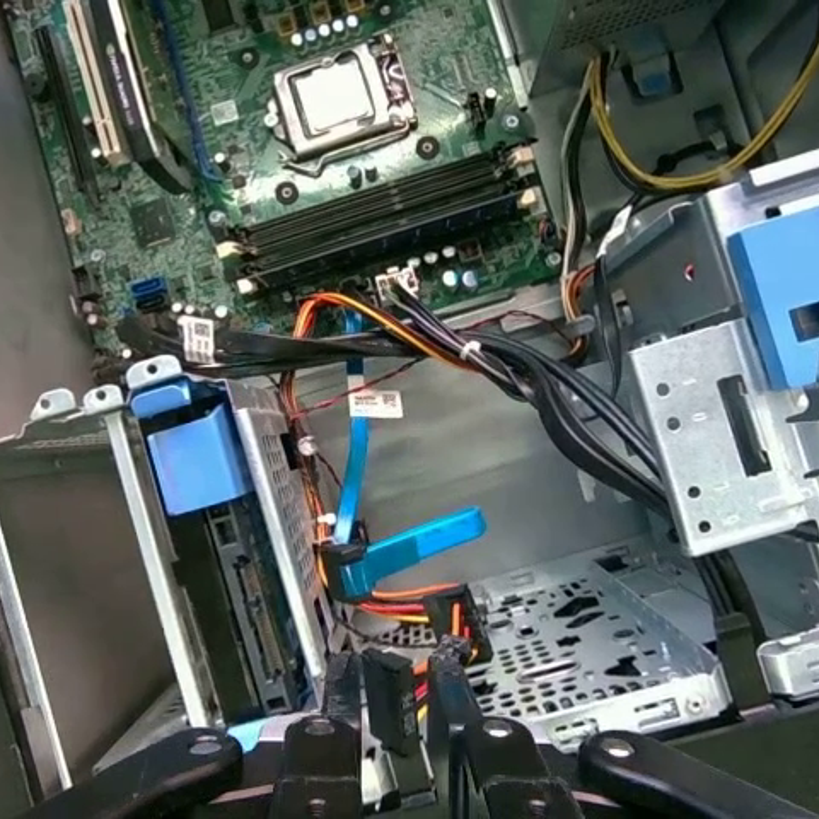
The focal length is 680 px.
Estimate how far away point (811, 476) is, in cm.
18.6
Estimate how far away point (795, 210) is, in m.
0.185
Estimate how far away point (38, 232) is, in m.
0.335
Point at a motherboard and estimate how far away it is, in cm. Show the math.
Position in the image: (249, 157)
Edges: (51, 179), (528, 115)
Size in pixels = sqrt((528 - 51)^2 + (179 - 115)^2) = 481 px
Actual size ≈ 25.0 cm
Depth = focal length * actual size / size in pixels = 680 * 25.0 / 481 = 35.3 cm
